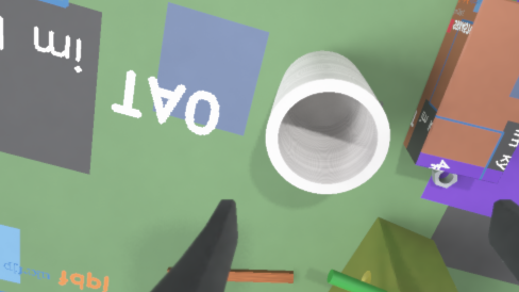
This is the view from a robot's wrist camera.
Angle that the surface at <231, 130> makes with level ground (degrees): 0
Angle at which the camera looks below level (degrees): 65
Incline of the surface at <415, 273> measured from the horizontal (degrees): 90
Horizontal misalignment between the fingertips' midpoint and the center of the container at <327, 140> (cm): 1.5
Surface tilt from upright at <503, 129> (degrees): 90
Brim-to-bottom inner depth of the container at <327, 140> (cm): 6.6
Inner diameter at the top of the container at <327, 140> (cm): 4.0
